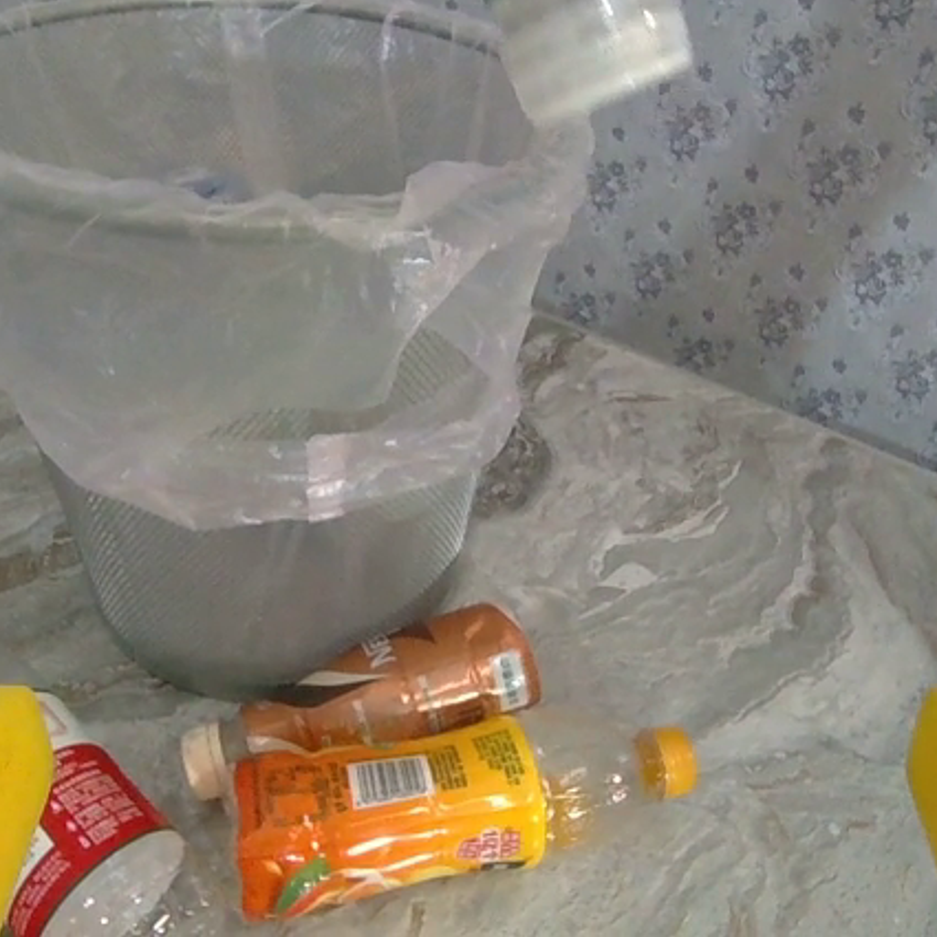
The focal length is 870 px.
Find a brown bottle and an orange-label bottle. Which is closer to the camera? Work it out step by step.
Brown bottle: at (457, 669), depth ≈ 39.7 cm
Orange-label bottle: at (338, 823), depth ≈ 33.4 cm
Depths: 33.4 < 39.7
Closer to the camera: orange-label bottle
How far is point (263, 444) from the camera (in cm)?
30.1
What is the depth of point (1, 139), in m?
0.36
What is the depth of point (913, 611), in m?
0.53
